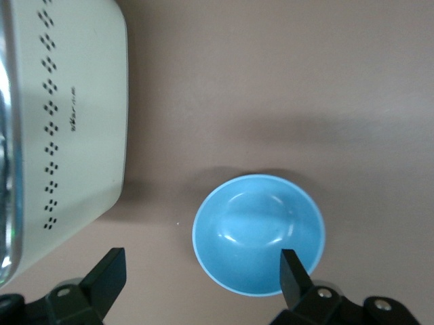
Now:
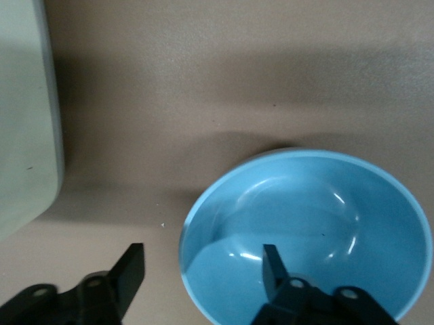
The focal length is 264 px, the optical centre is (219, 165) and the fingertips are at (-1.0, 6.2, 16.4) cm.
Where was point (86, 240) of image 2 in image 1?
[126, 234]
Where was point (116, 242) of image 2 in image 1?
[146, 236]
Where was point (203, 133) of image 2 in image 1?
[207, 166]
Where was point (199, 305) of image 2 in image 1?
[205, 268]
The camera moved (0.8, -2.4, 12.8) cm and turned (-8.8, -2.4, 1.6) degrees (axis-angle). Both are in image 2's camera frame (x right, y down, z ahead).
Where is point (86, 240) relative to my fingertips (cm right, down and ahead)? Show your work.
Same point in image 1: (126, 234)
Lens distortion: small
Corrected for the turn = (126, 234) rotated by (8.8, 2.4, -1.6) degrees = (142, 194)
Disparity in x = 142 - 86 = 56 px
Pixels from centre = 142 - 219 = -77 px
Depth = (focal length × move right - pixels from centre × move ahead) / disparity = (264 × 0.8 - (-77) × 12.8) / 56 = (211.2 - (-985.6)) / 56 = 1196.8 / 56 = 21.4 cm
Right of the camera ≈ -10.9 cm
Down from the camera ≈ 6.2 cm
From the fingertips = (right, down, depth) - fingertips = (-10.9, 6.2, 21.4) - (-1.0, 6.2, 16.4) = (-9.9, 0.0, 5.0) cm
Is that point where the fingertips would close? no
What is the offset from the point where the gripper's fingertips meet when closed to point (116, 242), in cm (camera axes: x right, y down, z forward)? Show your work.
Same point in image 1: (146, 236)
Lens distortion: small
Corrected for the turn = (146, 236) rotated by (8.8, 2.4, -1.6) degrees = (161, 195)
Disparity in y = 195 - 242 = -47 px
Pixels from centre = 195 - 165 = 30 px
Depth = (focal length × move down - pixels from centre × move ahead) / disparity = (264 × (-2.4) - 30 × 12.8) / (-47) = (-633.6 - 384) / (-47) = -1017.6 / (-47) = 21.7 cm
Right of the camera = (x - centre x) × depth / focal length = (116 - 219) × 21.7 / 264 = -8.5 cm
Down from the camera = (y - centre y) × depth / focal length = (242 - 165) × 21.7 / 264 = 6.3 cm
From the fingertips = (right, down, depth) - fingertips = (-8.5, 6.3, 21.7) - (-1.0, 6.2, 16.4) = (-7.5, 0.1, 5.3) cm
Is that point where the fingertips would close? no
